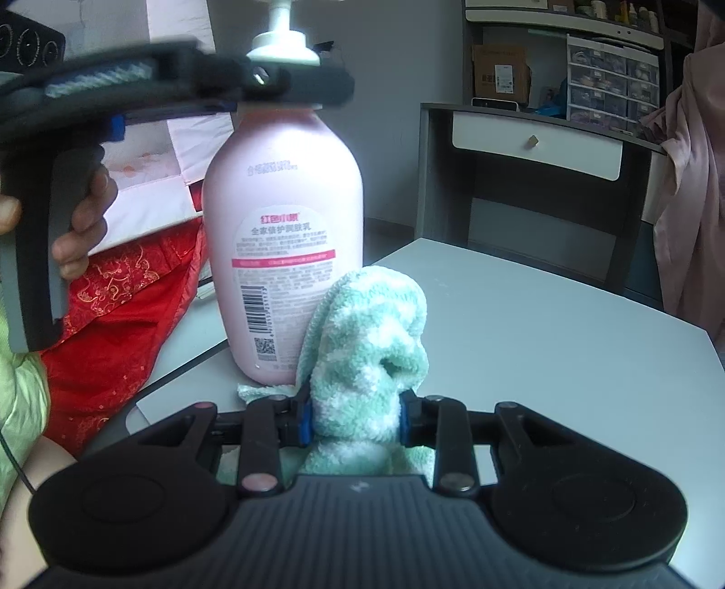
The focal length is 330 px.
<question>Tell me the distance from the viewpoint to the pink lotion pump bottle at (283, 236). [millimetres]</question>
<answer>148mm.</answer>
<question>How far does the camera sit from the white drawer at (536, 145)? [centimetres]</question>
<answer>86.1cm.</answer>
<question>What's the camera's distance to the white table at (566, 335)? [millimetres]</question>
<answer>267mm.</answer>
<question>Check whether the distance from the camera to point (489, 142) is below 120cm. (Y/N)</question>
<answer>Y.</answer>
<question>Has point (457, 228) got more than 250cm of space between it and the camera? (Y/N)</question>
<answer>N.</answer>
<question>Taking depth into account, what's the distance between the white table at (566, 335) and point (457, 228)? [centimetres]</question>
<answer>140.3cm.</answer>
